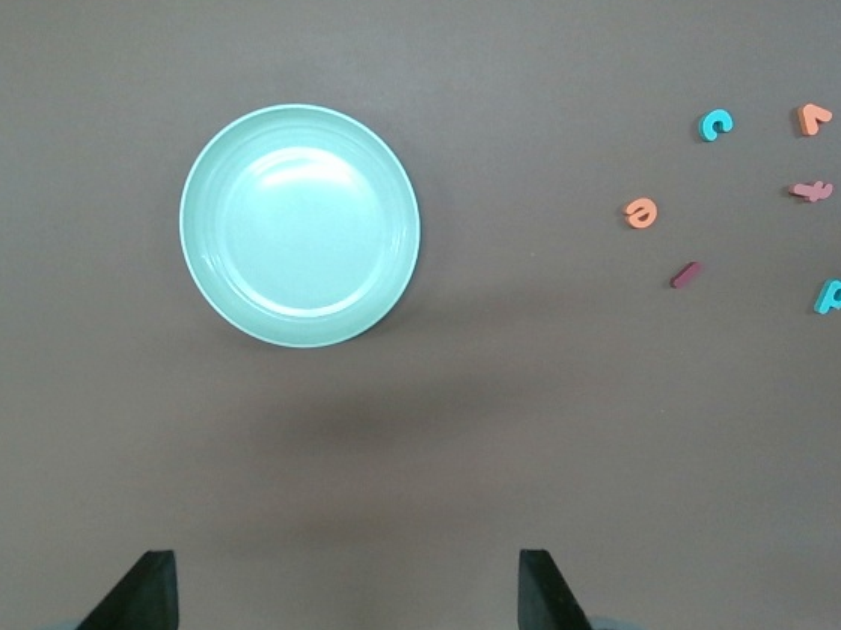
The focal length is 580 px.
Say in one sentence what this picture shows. A pale turquoise plate and several small colourful letter shapes lie on a grey-brown surface, with two dark gripper fingers at the bottom edge.
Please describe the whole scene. A plain grey-brown surface is seen from above, with a shiny pale turquoise plate on the left side. Small letter-shaped pieces in blue, orange and pink are scattered on the right. Two dark gripper fingers poke in from the bottom edge.
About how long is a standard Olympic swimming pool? 50 metres
Are my fingertips within 0.55m of the green plate located at x=300, y=226? (yes/no) Yes
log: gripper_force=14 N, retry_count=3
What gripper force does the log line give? 14 N
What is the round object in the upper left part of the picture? It is a pale turquoise plate.
